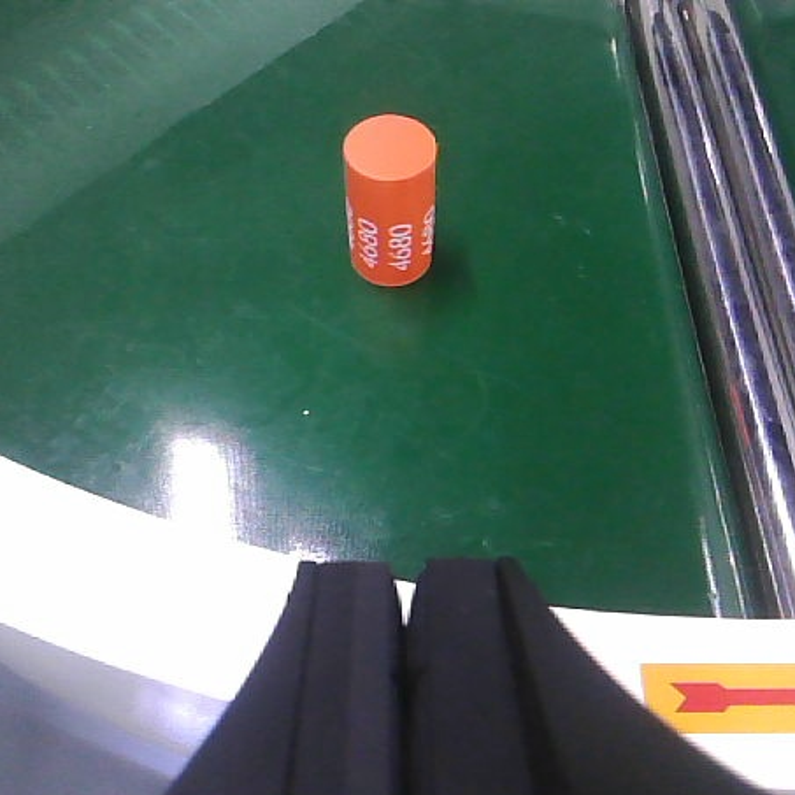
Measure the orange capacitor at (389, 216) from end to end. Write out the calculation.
True size ≈ 8.6 cm
Edges: (389, 114), (389, 285)
Size in the image = 285 − 114 = 171 px
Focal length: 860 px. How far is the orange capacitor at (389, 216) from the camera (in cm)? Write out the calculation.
Depth = focal length × true size / size in the image = 860 × 8.6 / 171 = 43.3 cm
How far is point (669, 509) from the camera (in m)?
0.397
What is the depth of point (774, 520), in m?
0.394
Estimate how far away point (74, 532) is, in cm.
33.4
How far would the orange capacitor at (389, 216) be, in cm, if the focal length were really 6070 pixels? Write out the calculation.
Depth = focal length × true size / size in the image = 6070 × 8.6 / 171 = 305.3 cm
